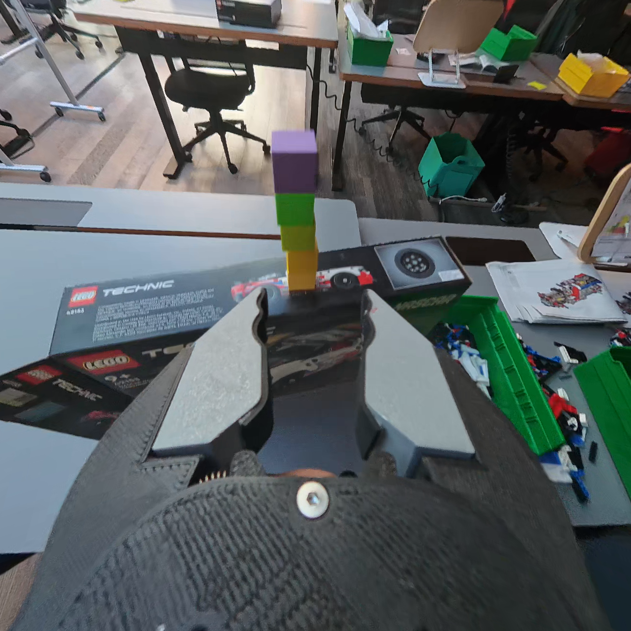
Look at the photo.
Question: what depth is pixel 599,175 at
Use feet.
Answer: 7.7 ft

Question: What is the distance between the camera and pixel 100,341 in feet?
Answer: 0.7 ft

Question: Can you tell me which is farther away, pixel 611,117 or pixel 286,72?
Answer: pixel 286,72

